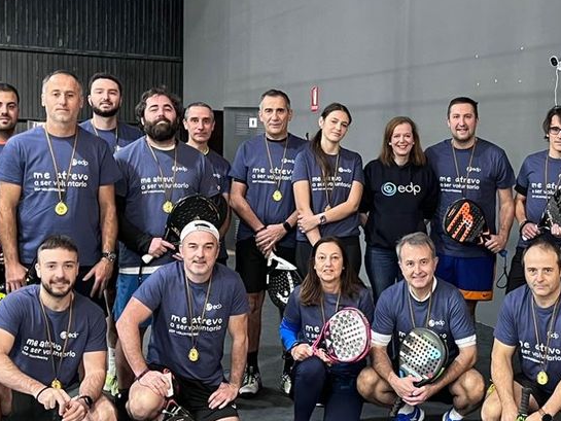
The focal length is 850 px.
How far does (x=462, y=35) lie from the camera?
6762 mm

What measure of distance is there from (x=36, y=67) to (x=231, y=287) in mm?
11975

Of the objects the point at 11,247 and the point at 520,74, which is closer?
the point at 11,247

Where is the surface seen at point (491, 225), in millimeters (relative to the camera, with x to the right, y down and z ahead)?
(1181, 86, 4669)

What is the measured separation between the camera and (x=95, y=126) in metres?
4.93

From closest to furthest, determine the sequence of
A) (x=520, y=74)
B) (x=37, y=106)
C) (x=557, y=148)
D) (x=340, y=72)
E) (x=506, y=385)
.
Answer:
(x=506, y=385) → (x=557, y=148) → (x=520, y=74) → (x=340, y=72) → (x=37, y=106)

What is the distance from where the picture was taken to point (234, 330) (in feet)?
13.0

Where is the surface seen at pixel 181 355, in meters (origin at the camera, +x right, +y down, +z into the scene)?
(-0.44, 0.66, 3.96)

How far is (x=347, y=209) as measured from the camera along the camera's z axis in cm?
468

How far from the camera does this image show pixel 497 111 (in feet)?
20.9

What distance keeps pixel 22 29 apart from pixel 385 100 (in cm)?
888

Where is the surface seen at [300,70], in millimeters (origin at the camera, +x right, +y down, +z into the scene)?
(234, -1579, 9714)

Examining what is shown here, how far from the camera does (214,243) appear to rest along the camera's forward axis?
12.6 ft

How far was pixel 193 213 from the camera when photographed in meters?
4.30

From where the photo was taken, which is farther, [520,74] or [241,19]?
[241,19]

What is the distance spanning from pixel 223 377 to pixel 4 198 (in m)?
1.26

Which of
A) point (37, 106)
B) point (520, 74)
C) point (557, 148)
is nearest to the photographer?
point (557, 148)

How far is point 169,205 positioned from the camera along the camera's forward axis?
4439 millimetres

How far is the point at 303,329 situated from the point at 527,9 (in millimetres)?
3249

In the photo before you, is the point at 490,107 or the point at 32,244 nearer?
the point at 32,244

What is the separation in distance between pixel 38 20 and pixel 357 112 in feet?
27.4

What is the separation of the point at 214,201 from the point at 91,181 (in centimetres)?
63

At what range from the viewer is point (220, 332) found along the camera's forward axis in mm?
3981
